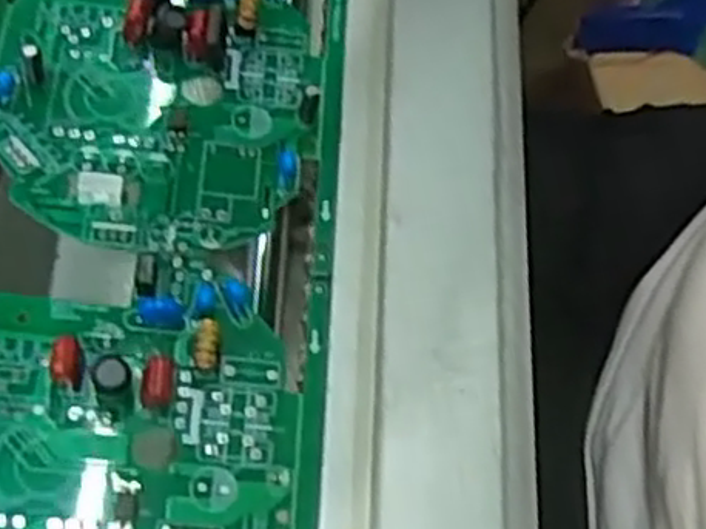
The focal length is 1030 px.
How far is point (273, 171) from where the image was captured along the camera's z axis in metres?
0.264

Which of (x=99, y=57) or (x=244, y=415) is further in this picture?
(x=99, y=57)

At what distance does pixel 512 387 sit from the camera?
23.2cm

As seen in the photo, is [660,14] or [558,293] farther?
[660,14]

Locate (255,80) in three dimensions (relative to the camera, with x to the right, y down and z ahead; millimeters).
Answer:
(-26, -49, 278)

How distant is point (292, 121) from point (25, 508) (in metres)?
0.120

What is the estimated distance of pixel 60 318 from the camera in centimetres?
23.9

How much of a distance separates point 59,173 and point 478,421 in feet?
0.389

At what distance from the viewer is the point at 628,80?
1.092 m

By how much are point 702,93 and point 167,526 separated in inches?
39.87

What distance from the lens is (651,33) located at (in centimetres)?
110.8

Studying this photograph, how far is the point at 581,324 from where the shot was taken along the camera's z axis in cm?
42.0

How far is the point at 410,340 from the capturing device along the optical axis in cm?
23.8

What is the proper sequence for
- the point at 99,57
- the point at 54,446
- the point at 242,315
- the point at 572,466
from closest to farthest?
the point at 54,446
the point at 242,315
the point at 99,57
the point at 572,466

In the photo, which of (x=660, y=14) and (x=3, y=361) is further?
(x=660, y=14)

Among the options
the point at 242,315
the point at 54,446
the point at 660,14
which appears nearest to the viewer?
the point at 54,446

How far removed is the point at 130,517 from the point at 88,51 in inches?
4.97

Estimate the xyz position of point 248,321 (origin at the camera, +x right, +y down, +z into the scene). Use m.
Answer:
(-0.025, 0.014, 0.245)

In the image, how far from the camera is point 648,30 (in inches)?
43.43

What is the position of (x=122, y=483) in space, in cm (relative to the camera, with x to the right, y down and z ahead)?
(-5.0, 4.8, 22.0)

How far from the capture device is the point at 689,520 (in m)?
0.318

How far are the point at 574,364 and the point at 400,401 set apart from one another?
199 millimetres
